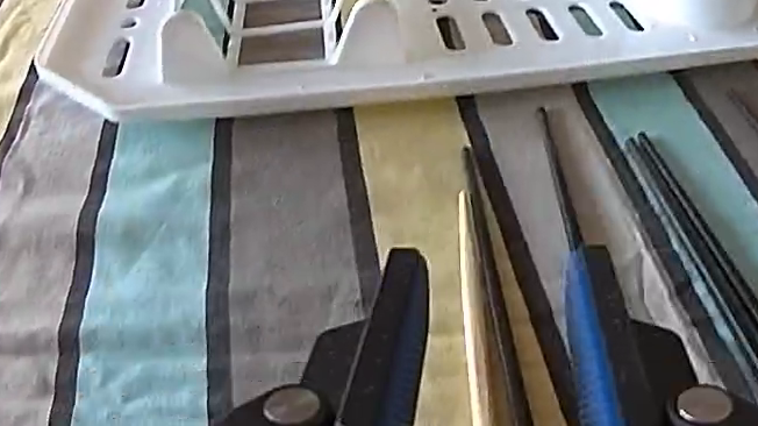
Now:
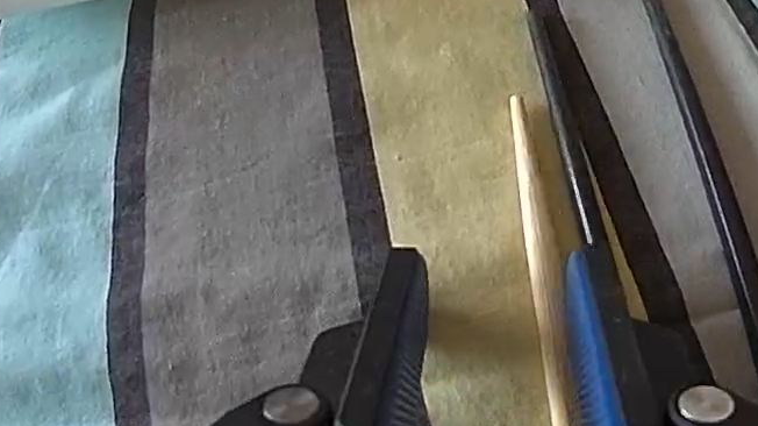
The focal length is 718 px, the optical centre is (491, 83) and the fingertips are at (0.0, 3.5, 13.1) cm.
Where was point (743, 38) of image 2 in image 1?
[609, 169]
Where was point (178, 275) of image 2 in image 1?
[252, 281]
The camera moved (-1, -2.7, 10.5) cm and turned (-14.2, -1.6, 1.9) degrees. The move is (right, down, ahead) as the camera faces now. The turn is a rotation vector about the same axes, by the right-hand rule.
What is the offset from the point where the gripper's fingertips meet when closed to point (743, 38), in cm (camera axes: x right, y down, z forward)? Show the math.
Match in image 1: (609, 169)
Lens distortion: too large to triangulate
Depth ≈ 17.3 cm
Right of the camera ≈ 6.3 cm
Down from the camera ≈ -1.1 cm
Offset = (right, down, depth) − fingertips = (6.3, -1.1, 17.3) − (0.0, 3.5, 13.1) = (6.3, -4.6, 4.2) cm
Would the fingertips close on that exact spot? no
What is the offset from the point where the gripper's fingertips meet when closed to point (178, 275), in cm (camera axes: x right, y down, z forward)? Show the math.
Match in image 1: (252, 281)
Lens distortion: large, but it mostly cancels out here
Without the rotation = (252, 281) rotated by (14.2, 1.6, -1.9) degrees = (286, 104)
Disparity in y = 104 − 275 = -171 px
Pixels from centre = 104 − 83 = 21 px
Depth = (focal length × move down − pixels from centre × move ahead) / disparity = (718 × (-2.7) − 21 × 10.5) / (-171) = (-1938.6 − 220.5) / (-171) = -2159.1 / (-171) = 12.6 cm
Right of the camera ≈ -6.1 cm
Down from the camera ≈ 3.7 cm
Offset = (right, down, depth) − fingertips = (-6.1, 3.7, 12.6) − (0.0, 3.5, 13.1) = (-6.1, 0.2, -0.5) cm
Would the fingertips close on that exact spot? no
